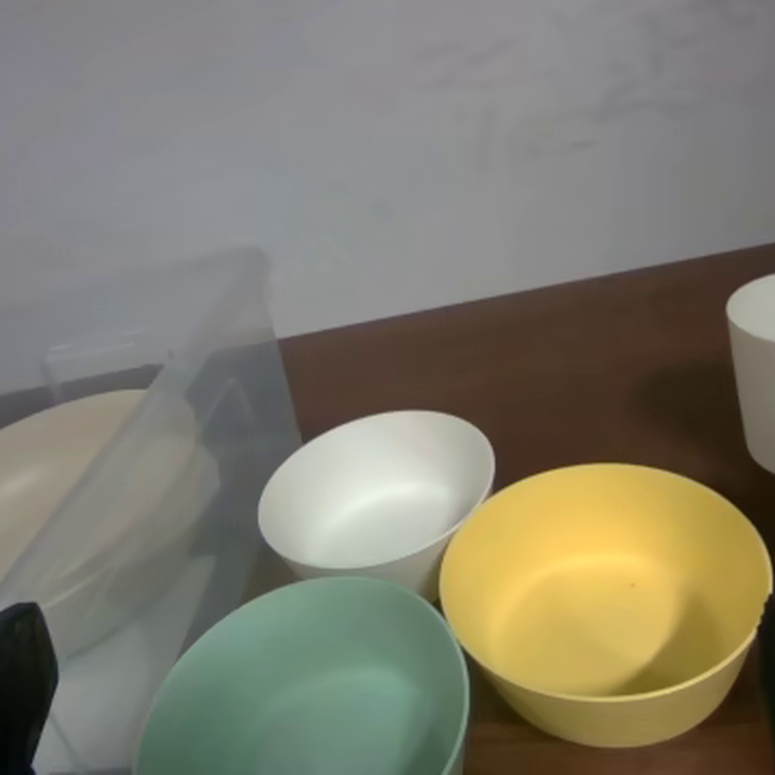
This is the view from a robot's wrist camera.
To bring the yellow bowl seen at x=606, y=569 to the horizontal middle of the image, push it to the left.
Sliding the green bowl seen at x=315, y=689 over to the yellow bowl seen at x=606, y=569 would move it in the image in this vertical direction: up.
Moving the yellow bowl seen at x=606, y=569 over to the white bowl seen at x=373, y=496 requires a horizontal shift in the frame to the left.
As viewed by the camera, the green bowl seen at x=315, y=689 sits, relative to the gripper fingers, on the left.
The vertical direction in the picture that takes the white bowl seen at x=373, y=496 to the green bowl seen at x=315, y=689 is down.
